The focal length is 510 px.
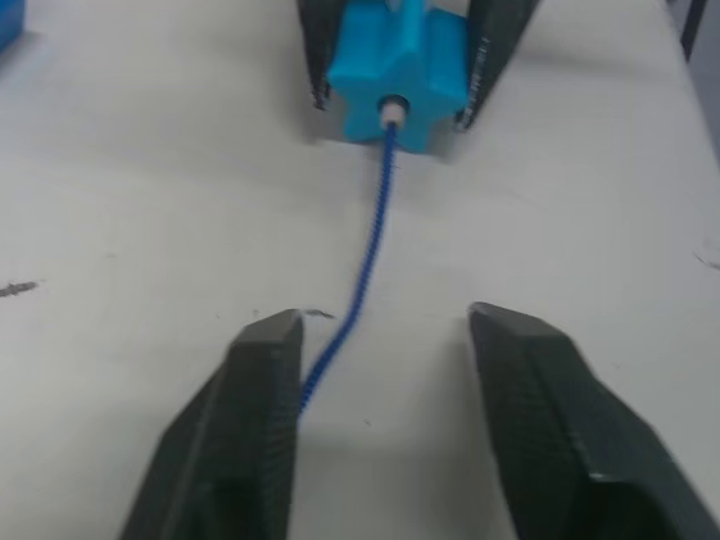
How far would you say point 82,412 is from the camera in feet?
0.314

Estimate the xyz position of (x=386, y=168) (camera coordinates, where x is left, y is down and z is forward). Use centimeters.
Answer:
(-0.6, -2.4, 12.2)

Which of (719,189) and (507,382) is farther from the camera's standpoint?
(719,189)

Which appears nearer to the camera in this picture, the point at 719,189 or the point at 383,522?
the point at 383,522

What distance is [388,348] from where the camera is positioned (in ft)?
0.353

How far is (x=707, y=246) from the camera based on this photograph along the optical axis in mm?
134

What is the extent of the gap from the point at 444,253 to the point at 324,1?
2.51 inches

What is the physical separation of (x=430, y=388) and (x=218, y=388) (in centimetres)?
5.1

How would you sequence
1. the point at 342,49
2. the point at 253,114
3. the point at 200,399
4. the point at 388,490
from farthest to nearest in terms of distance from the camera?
1. the point at 253,114
2. the point at 342,49
3. the point at 388,490
4. the point at 200,399

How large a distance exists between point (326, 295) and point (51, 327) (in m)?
0.059

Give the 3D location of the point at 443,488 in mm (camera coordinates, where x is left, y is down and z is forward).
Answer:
(-16, 41, 94)

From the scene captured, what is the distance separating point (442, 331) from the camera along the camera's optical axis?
0.363 ft

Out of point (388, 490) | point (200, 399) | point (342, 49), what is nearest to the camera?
point (200, 399)

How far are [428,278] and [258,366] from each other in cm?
5.7

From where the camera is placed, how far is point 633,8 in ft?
0.626

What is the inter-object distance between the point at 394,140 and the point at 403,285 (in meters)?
0.035

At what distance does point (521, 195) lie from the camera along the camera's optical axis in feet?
0.441

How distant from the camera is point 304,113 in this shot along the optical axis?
0.466 ft

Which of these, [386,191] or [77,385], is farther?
[386,191]

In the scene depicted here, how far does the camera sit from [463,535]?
90 mm

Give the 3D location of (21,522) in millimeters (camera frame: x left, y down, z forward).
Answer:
(60, 45, 86)

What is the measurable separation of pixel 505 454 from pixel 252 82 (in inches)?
4.73

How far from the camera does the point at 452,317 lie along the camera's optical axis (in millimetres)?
113
